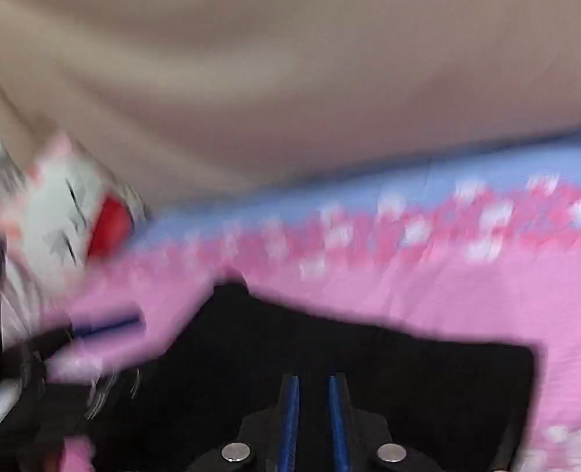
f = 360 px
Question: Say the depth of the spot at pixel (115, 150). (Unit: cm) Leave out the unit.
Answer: 62.3

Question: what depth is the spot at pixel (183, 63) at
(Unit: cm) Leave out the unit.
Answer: 40.9

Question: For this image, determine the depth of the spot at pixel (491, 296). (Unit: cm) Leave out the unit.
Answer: 26.0

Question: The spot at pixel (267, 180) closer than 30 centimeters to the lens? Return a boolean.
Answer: False

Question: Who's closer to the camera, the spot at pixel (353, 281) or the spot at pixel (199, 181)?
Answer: spot at pixel (353, 281)

